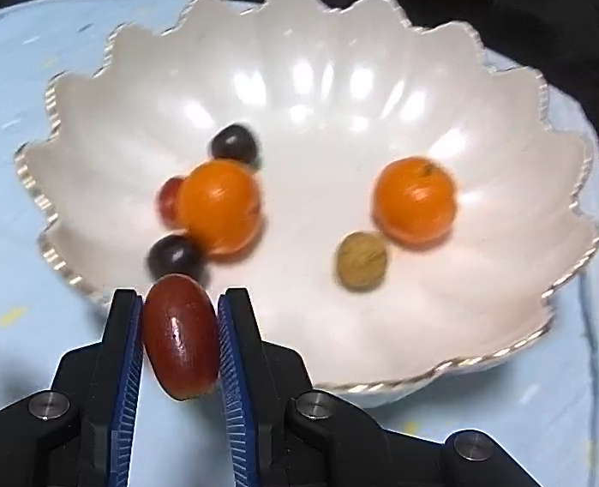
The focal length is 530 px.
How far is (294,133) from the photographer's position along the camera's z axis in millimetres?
332

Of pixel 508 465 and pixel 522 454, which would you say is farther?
pixel 522 454

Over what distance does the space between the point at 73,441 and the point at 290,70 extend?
1.005 ft

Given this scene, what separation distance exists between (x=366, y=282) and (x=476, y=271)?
6.0 centimetres

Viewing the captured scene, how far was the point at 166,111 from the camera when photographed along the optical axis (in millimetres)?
312

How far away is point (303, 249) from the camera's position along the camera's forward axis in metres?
0.271

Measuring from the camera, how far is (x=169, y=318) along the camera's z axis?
115 millimetres

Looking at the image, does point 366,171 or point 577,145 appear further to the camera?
point 366,171

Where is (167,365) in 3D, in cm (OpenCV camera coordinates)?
(-2.9, 2.8, 11.4)

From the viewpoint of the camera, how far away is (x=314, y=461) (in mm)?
78

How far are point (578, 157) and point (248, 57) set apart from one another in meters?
0.218

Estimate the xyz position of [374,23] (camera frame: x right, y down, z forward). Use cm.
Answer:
(5.6, -14.4, 33.3)

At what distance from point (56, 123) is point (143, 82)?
0.074 metres

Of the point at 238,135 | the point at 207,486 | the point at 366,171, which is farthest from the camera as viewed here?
the point at 366,171

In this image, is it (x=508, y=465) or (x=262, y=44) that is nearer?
(x=508, y=465)

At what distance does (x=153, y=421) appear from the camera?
210mm

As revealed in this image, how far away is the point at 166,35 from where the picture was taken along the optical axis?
1.007 feet

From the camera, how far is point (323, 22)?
336mm

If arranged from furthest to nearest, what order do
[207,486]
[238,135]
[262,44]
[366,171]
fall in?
[262,44]
[366,171]
[238,135]
[207,486]

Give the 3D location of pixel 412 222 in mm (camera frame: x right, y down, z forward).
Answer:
(57, -9, 261)

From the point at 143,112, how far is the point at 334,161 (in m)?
0.120

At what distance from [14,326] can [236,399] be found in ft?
0.608

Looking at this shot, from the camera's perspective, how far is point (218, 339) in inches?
4.67
